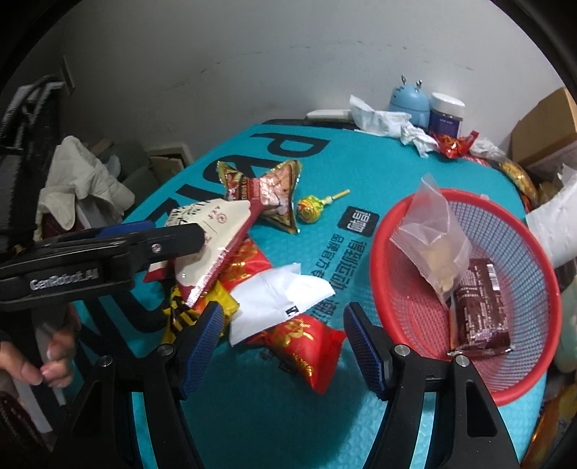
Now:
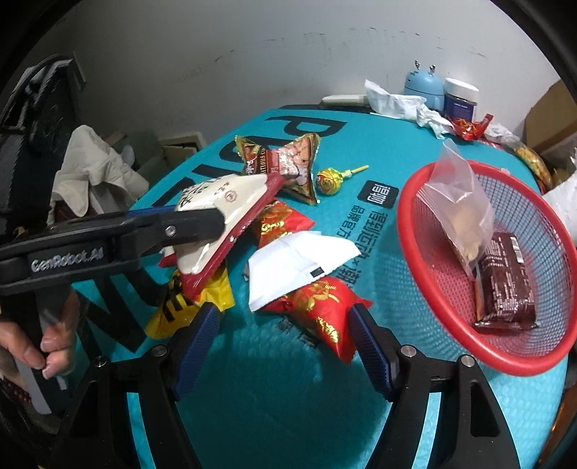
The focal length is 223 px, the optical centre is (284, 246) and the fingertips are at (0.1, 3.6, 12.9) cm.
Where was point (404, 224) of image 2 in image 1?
[378, 264]
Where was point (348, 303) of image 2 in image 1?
[322, 339]
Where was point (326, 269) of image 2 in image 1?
[300, 308]
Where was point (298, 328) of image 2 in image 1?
[278, 358]
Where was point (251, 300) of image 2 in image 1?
[233, 331]
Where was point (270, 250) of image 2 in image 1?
[250, 285]
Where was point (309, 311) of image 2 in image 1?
[285, 347]
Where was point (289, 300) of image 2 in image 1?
[268, 336]
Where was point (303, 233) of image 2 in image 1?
[280, 270]
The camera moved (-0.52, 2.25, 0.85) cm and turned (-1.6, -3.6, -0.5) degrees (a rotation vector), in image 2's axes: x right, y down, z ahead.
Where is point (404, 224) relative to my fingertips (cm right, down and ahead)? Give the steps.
In image 1: (378, 264)
Lens distortion: too large to triangulate
Depth ~ 11.2 cm
Right of the camera ~ 6.8 cm
Down from the camera ~ -1.2 cm
From the fingertips = (right, down, depth) - fingertips = (6.8, -1.2, 11.2) - (0.1, 3.6, 12.9) = (6.7, -4.8, -1.7) cm
Between the fingers? no
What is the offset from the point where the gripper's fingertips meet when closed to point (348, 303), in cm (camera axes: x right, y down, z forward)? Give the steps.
In image 1: (322, 339)
Lens distortion: too large to triangulate
Depth ~ 12.1 cm
Right of the camera ~ 3.7 cm
Down from the camera ~ 3.3 cm
From the fingertips = (right, down, depth) - fingertips = (3.7, 3.3, 12.1) - (0.1, 3.6, 12.9) = (3.6, -0.3, -0.8) cm
Between the fingers? maybe
